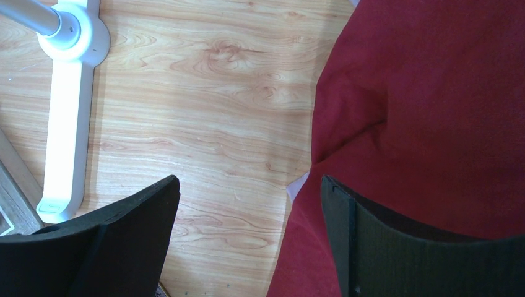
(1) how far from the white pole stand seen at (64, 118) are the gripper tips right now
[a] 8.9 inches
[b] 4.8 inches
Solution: a
